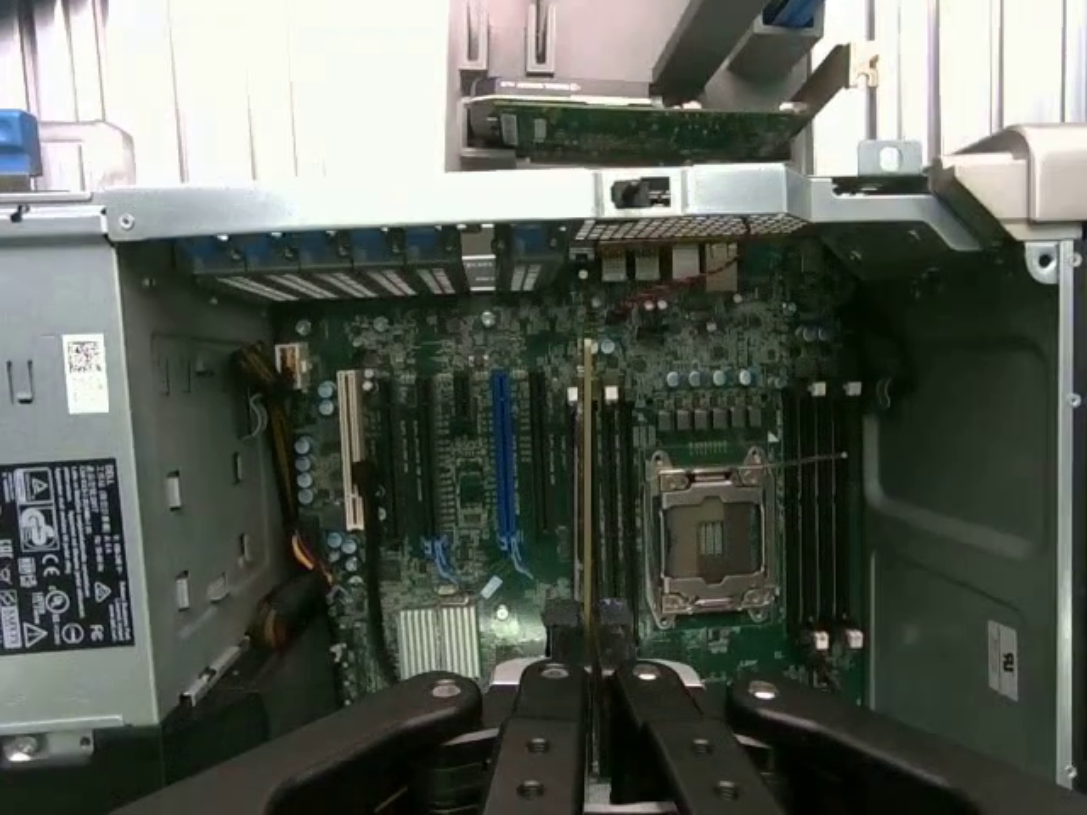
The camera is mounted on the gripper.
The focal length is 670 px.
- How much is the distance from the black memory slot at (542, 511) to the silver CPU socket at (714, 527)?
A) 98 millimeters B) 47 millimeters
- A)
